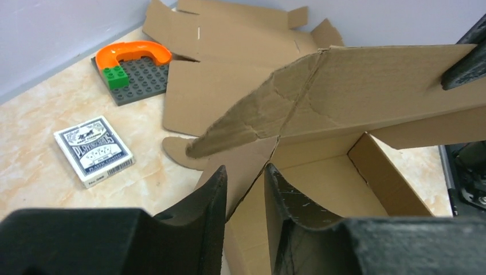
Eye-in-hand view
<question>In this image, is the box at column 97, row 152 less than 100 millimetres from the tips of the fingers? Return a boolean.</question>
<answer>False</answer>
